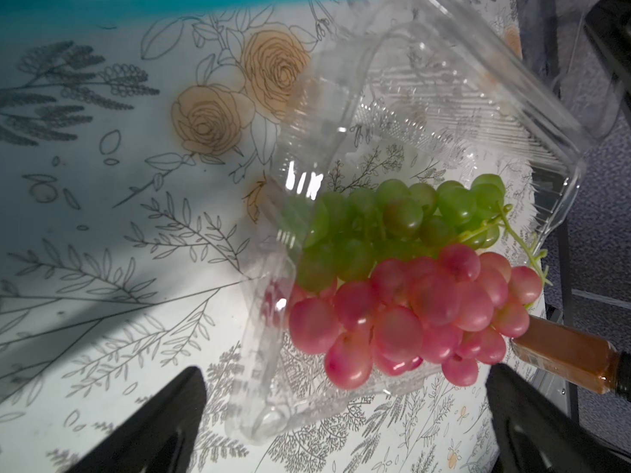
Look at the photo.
Relative to the end effector, the small brown bottle falls on the right.
To be level with the small brown bottle, the gripper must still advance 0.141 meters.
